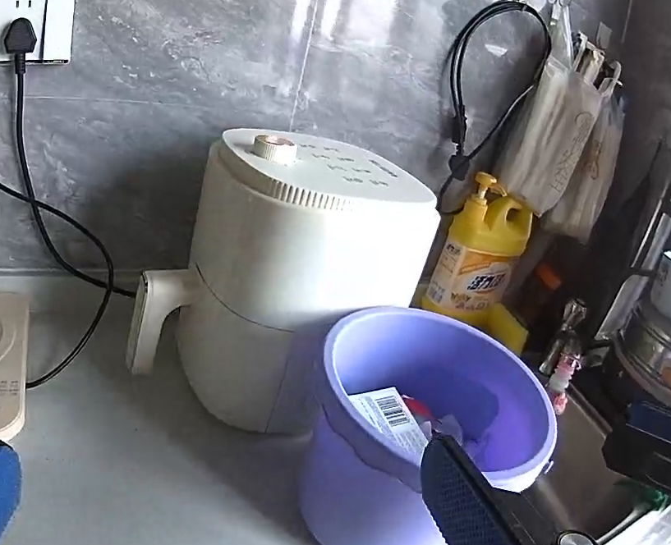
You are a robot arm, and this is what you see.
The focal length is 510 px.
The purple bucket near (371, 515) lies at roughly 33.4 centimetres from the camera.
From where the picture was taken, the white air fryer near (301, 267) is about 39.9 centimetres away.
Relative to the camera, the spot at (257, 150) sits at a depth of 42.5 centimetres.
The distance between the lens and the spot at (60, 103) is 45.1 centimetres.
